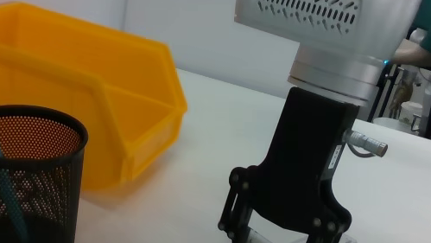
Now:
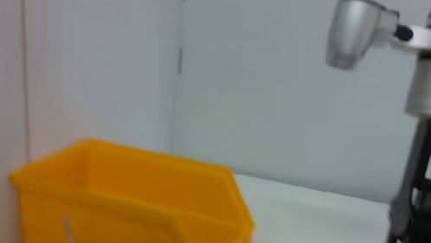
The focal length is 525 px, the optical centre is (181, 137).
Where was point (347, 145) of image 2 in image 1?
[295, 48]
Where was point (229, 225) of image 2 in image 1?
[160, 104]
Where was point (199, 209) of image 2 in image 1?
[131, 87]
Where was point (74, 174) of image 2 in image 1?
[0, 36]
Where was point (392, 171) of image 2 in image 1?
hidden
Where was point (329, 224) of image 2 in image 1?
[265, 122]
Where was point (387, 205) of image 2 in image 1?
hidden
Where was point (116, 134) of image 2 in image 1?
[53, 6]
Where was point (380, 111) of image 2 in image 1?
hidden
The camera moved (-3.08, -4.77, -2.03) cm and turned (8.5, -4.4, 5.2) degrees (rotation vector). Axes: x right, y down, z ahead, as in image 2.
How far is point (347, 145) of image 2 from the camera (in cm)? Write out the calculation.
In image 1: (295, 48)
Lens distortion: small
With the camera's turn undone = (295, 48) rotated by (-8.5, 4.4, -5.2) degrees = (331, 114)
Shift in y = 114 - 145 = -31 px
Pixels from centre = 114 - 137 = -23 px
Depth = (focal length × move down - pixels from centre × move ahead) / shift = (525 × (-4.77) - (-23) × (-2.03)) / (-31) = (-2504.25 - 46.69) / (-31) = -2550.94 / (-31) = 82.3 cm
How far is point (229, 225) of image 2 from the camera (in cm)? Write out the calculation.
In image 1: (160, 104)
Lens distortion: small
With the camera's turn undone = (160, 104) rotated by (-8.5, 4.4, -5.2) degrees = (201, 182)
Shift in y = 182 - 225 = -43 px
Pixels from centre = 182 - 137 = 45 px
Depth = (focal length × move down - pixels from centre × move ahead) / shift = (525 × (-4.77) - 45 × (-2.03)) / (-43) = (-2504.25 - (-91.35)) / (-43) = -2412.9 / (-43) = 56.1 cm
